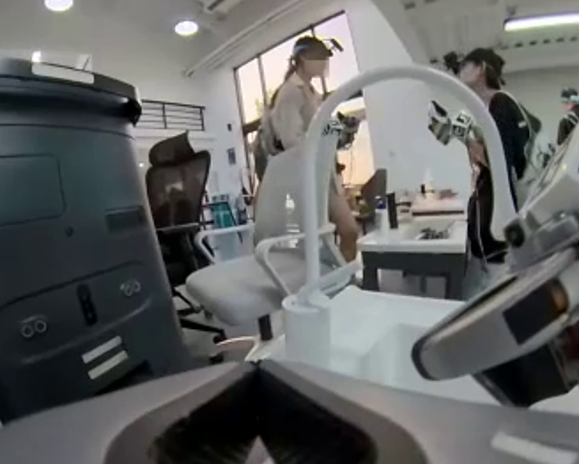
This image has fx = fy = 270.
What's the depth of the point at <392, 202> in this frame? A rough figure will do. 1.2 m
Which lies at the greater depth: the point at <77, 231> or the point at <227, 48>? the point at <227, 48>
Please tell me the depth of the point at <300, 29> as seen from the camera. A rough figure will do. 4.8 m
Report the depth value at the point at <420, 146>. A rough figure will do. 4.2 m
What's the depth to the point at <434, 62>? A rough figure will do. 3.9 m
Work out how far the point at <393, 185> is from the camera's viewpoint. A rough figure will do. 4.4 m
need distance the point at <434, 62> to the point at <227, 48>
A rough figure will do. 4.4 m
